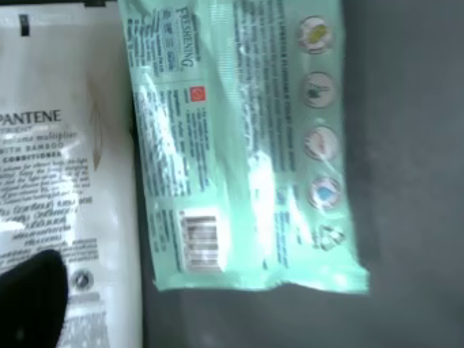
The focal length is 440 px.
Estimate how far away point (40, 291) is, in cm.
8.6
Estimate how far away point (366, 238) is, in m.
0.187
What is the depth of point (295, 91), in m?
0.155
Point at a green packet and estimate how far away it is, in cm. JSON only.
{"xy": [234, 25], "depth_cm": 15.3}
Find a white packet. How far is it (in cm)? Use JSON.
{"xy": [22, 63], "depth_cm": 15.6}
